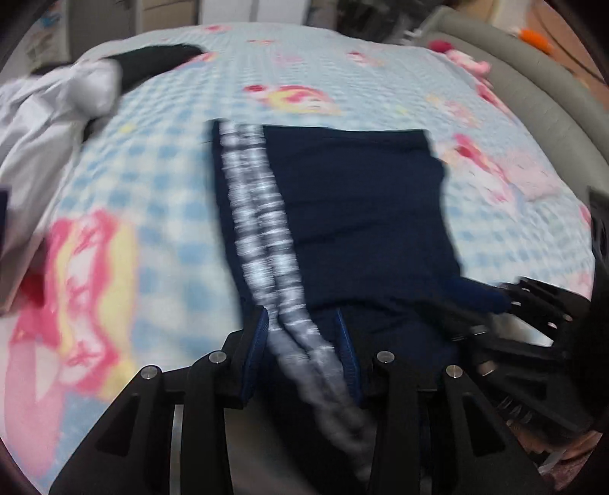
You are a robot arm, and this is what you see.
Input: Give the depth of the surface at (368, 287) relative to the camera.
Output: About 12.6 centimetres.
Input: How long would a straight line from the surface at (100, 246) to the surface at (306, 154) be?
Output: About 15.8 centimetres.
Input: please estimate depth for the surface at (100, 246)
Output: About 9.7 centimetres.
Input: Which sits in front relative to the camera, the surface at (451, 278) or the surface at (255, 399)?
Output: The surface at (255, 399).
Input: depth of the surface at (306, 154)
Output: About 17.2 centimetres.
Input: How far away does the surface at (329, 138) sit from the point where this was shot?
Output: About 18.8 centimetres.
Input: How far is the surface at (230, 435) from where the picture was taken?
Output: About 7.6 centimetres.
